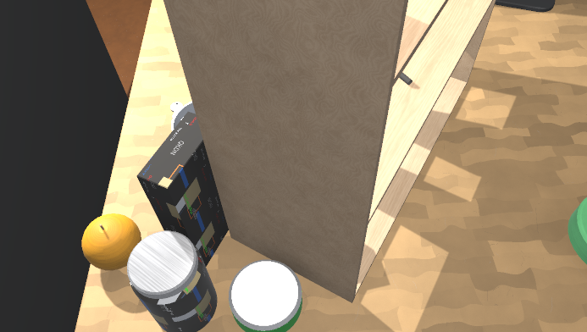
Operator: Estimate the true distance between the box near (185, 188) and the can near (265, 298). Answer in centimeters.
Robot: About 16.1 cm.
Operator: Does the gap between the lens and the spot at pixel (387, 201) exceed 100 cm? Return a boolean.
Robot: False
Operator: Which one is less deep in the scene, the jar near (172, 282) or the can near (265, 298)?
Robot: The jar.
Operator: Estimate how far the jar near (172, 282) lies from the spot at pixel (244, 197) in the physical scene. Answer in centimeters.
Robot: About 11.5 cm.
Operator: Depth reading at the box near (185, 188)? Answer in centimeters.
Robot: About 49.6 cm.
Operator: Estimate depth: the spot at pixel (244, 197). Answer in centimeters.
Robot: About 52.6 cm.
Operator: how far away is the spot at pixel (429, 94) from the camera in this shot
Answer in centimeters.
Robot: About 53.3 cm.
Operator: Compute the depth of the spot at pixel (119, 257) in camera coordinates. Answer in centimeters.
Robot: About 58.2 cm.
